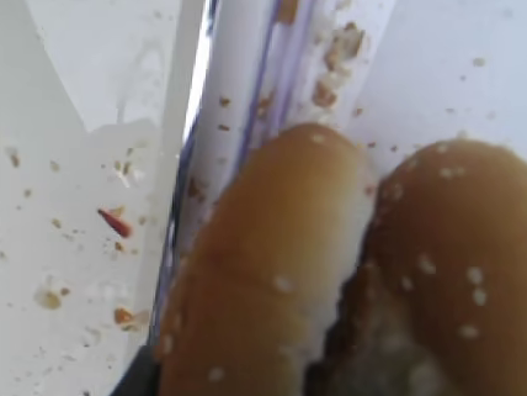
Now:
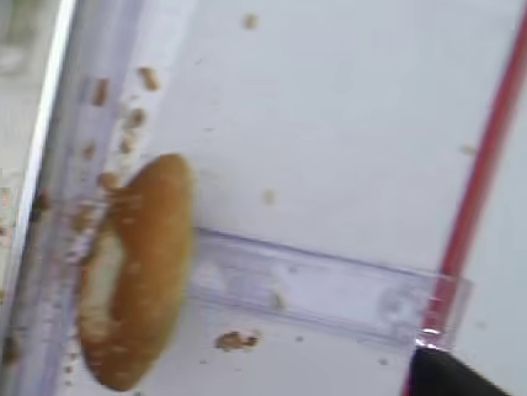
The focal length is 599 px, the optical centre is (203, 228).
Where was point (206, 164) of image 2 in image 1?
[471, 121]
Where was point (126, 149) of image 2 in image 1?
[326, 97]
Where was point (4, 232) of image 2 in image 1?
[129, 231]
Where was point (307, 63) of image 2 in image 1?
out of view
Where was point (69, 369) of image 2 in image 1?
out of view
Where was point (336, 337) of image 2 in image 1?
out of view
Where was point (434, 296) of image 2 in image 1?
out of view
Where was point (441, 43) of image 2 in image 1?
out of view
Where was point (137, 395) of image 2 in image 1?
out of view
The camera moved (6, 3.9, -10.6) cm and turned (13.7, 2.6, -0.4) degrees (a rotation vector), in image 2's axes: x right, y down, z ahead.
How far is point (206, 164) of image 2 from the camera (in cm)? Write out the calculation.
Same point in image 1: (471, 121)
Lens distortion: small
With the camera's turn undone = (471, 121) rotated by (-13.7, -2.6, 0.4) degrees = (436, 268)
Shift in x = 436 - 206 = 230 px
Pixels from centre = 436 - 203 = 233 px
Depth = (focal length × move right - pixels from centre × move ahead) / shift = (599 × 6 - 233 × (-10.6)) / 230 = (3594 - (-2469.8)) / 230 = 6063.8 / 230 = 26.4 cm
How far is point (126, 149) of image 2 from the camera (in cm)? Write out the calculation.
Same point in image 1: (326, 97)
Lens distortion: small
With the camera's turn undone = (326, 97) rotated by (-13.7, -2.6, 0.4) degrees = (296, 243)
Shift in x = 296 - 126 = 170 px
Pixels from centre = 296 - 203 = 93 px
Depth = (focal length × move right - pixels from centre × move ahead) / shift = (599 × 6 - 93 × (-10.6)) / 170 = (3594 - (-985.8)) / 170 = 4579.8 / 170 = 26.9 cm
